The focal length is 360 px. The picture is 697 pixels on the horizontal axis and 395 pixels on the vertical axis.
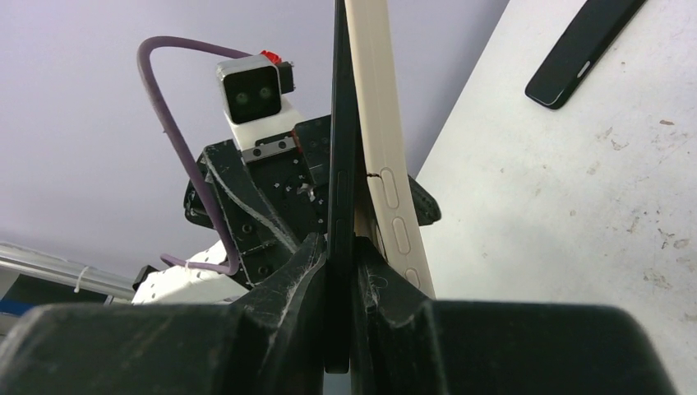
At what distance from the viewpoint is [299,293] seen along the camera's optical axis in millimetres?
83

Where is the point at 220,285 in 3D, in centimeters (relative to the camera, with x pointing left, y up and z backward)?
(14.2, -10.0, -40.4)

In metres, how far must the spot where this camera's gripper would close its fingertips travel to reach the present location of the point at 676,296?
0.279

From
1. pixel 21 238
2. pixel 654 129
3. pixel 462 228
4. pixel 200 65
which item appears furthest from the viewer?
pixel 21 238

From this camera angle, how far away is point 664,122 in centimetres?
31.4

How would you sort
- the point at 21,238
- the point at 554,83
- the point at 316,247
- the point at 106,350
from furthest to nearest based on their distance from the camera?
the point at 21,238
the point at 554,83
the point at 316,247
the point at 106,350

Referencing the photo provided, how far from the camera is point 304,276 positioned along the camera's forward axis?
0.095 metres

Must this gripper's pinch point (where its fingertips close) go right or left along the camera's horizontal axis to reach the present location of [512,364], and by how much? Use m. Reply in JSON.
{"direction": "right", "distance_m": 0.017}

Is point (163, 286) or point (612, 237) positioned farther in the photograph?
point (163, 286)

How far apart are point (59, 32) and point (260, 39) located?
321 millimetres

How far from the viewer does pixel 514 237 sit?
1.409 feet

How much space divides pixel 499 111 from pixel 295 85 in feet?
1.179

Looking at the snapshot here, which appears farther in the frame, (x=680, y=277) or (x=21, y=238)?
(x=21, y=238)

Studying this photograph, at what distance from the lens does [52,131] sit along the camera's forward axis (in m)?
0.628

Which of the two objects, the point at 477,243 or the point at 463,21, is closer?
the point at 477,243

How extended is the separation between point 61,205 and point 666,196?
0.902 m

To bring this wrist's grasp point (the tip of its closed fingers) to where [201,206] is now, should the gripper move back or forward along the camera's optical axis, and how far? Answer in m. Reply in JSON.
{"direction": "forward", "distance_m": 0.173}

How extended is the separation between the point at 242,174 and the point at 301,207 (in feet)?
0.167

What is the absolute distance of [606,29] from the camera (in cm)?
39.5

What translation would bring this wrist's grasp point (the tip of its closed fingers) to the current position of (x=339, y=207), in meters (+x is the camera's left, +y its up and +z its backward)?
(-0.001, 0.015, 0.038)

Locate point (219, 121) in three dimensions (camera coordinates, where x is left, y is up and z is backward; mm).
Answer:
(238, 142, -669)

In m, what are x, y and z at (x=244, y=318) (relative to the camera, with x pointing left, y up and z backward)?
(0.011, -0.013, -0.038)

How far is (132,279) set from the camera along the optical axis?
0.764 metres

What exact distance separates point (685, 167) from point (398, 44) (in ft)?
1.627

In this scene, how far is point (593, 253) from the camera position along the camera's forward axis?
0.333m

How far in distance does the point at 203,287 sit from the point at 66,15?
0.510m

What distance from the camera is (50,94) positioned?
0.606 metres
